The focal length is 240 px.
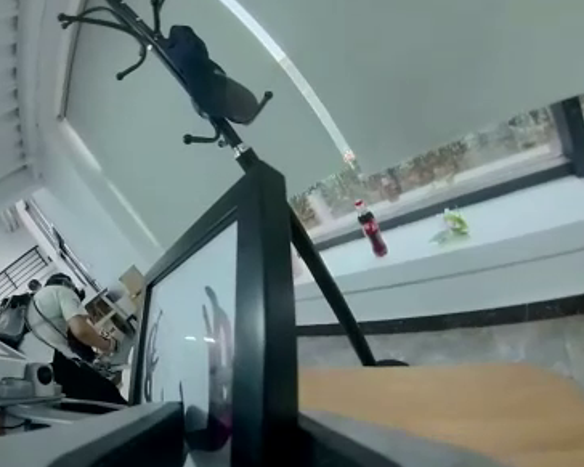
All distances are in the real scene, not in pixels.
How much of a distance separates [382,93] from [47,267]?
24.432 feet

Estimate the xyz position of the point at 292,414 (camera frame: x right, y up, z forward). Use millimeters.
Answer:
(3, -62, 70)

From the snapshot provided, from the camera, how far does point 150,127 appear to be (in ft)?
4.264

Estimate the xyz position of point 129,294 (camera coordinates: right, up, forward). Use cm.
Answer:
(-188.7, -66.5, 234.2)

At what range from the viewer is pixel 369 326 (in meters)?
1.117

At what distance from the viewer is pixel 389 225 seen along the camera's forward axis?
1.163 m

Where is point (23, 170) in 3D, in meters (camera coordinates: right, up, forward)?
(-2.942, 0.931, 1.745)

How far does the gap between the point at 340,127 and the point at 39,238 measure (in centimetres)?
674.8

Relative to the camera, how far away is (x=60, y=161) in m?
1.583

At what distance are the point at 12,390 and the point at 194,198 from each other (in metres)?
1.484

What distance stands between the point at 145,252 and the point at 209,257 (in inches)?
83.45

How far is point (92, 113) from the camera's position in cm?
139.7

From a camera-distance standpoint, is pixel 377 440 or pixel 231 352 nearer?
pixel 377 440

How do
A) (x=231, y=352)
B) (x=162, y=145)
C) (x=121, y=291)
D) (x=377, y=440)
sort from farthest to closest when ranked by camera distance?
(x=121, y=291) > (x=162, y=145) > (x=231, y=352) > (x=377, y=440)

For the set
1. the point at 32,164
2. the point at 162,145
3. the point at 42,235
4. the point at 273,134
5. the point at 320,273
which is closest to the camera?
the point at 320,273

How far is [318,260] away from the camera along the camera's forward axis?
672 millimetres

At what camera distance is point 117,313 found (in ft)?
7.674

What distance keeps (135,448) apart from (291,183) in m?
1.168

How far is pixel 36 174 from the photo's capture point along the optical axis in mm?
1826

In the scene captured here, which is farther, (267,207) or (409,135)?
(409,135)

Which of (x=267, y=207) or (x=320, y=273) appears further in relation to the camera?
(x=320, y=273)

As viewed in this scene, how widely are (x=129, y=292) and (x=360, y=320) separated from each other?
97.87 inches

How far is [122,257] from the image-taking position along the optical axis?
197.5 centimetres
